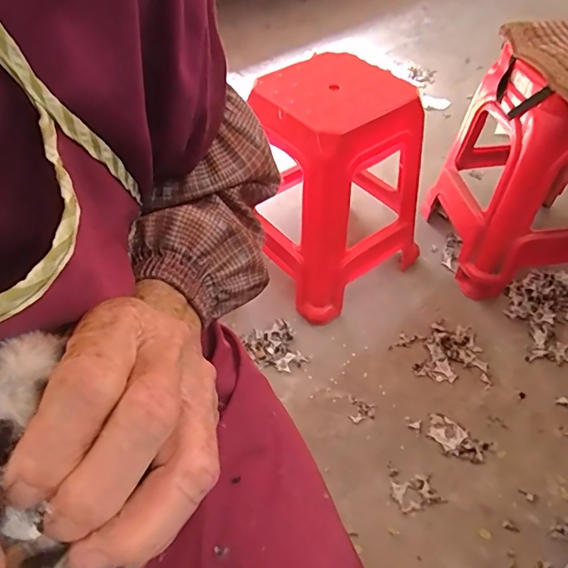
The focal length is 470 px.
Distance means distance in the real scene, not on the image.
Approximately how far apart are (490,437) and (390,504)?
0.862 feet

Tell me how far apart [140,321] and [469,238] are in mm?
1173

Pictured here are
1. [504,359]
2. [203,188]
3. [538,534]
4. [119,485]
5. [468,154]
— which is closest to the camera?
[119,485]

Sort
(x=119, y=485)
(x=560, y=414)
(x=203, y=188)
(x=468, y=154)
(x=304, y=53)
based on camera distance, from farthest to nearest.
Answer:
(x=304, y=53) → (x=468, y=154) → (x=560, y=414) → (x=203, y=188) → (x=119, y=485)

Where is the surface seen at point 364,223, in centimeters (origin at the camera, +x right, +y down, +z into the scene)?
(25.0, -18.8, 145.3)

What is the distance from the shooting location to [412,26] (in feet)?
8.090

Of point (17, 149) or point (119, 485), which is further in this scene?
point (17, 149)

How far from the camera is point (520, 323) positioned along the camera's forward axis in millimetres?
1167

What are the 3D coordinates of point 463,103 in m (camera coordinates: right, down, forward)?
(0.706, -0.710, 1.844)

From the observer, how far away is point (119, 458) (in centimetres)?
13.3

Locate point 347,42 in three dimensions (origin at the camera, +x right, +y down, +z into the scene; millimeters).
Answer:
(322, -1220, 2360)

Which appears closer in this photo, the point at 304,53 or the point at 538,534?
the point at 538,534

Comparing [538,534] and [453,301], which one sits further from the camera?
[453,301]

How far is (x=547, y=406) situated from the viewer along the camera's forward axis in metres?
1.028

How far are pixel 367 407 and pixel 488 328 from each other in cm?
38.8

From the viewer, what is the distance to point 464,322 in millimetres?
1170

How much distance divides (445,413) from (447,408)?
1.5cm

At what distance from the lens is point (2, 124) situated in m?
0.169

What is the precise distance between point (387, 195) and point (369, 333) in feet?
1.212

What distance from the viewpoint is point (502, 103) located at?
104.4 centimetres

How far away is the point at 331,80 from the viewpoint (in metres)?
1.010

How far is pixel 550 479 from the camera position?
36.49 inches

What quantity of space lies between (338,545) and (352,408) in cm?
70.6
